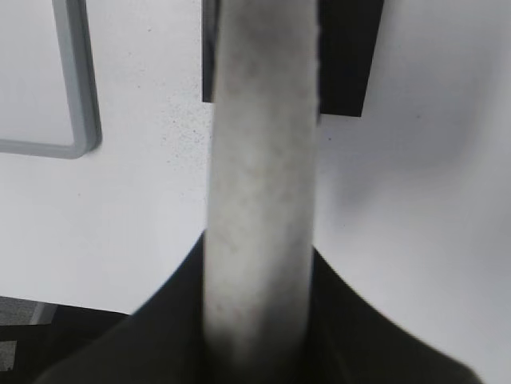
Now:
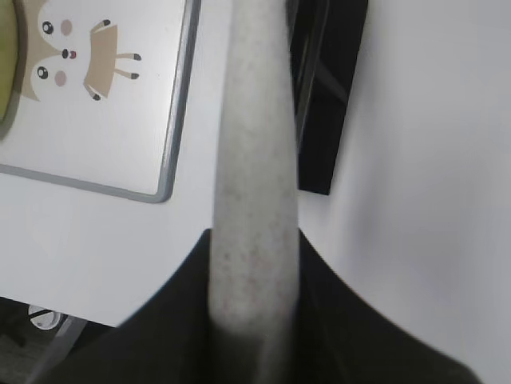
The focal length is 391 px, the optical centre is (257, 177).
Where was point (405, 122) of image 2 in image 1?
out of view
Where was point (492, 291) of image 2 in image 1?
out of view
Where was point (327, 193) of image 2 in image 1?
[360, 111]
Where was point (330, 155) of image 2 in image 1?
[366, 43]
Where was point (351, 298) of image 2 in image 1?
on the gripper
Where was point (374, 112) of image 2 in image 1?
out of view
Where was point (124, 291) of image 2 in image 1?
[77, 269]
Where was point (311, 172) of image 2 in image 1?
[331, 78]
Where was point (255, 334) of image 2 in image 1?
moved
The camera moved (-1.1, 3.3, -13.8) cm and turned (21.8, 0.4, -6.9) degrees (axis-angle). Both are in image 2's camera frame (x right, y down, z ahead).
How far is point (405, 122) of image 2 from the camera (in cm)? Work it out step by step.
Match in image 1: out of view, so can't triangulate
Estimated depth ~ 31.1 cm
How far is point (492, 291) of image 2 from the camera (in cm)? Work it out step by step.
Match in image 1: out of view, so can't triangulate
Estimated depth ~ 31.6 cm
